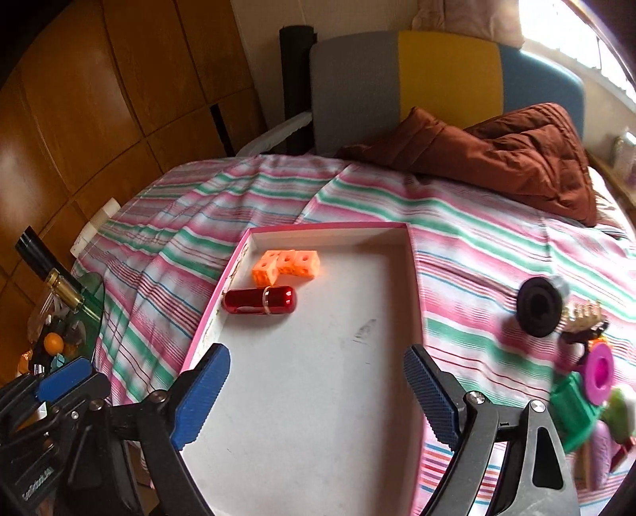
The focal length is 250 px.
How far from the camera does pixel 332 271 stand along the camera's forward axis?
9.97 inches

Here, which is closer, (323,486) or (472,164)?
(323,486)

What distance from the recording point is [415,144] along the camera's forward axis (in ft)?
1.000

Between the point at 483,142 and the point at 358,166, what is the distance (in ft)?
0.752

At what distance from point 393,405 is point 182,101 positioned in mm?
1264

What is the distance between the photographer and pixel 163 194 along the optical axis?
55.6 cm

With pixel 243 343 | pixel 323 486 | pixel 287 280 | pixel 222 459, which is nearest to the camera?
pixel 323 486

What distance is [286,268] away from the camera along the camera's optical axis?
0.245m

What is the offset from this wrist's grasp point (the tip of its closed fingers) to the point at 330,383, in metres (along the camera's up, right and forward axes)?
(-0.046, 0.010, 0.050)

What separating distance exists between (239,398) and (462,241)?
0.286 metres

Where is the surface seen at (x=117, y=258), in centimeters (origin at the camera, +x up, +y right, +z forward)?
(4.1, -41.8, 38.9)

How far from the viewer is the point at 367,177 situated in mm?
371

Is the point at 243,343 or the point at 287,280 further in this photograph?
the point at 287,280

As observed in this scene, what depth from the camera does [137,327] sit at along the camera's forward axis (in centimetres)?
25.2

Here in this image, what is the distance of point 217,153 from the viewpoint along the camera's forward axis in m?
1.062

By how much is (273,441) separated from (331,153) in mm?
1043

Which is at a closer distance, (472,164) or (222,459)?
(222,459)

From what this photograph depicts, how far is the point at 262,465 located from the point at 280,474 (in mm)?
15

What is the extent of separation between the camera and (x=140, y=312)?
0.262 m

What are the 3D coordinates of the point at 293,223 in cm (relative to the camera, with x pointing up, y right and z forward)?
(7.1, -3.0, 31.6)

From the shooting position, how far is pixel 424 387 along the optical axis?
0.087 meters

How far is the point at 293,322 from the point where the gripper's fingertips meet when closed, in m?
0.096

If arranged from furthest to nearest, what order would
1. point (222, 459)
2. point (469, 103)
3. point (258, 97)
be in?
point (258, 97), point (469, 103), point (222, 459)

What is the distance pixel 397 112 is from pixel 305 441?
3.139ft

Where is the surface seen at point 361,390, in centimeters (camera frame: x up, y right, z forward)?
(-8.6, 3.4, 17.1)

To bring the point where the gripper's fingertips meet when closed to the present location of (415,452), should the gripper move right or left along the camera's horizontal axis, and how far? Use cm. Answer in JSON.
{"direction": "right", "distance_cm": 6.3}

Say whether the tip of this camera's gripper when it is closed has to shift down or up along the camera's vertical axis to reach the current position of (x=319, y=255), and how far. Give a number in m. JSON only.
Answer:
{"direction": "up", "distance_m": 0.061}
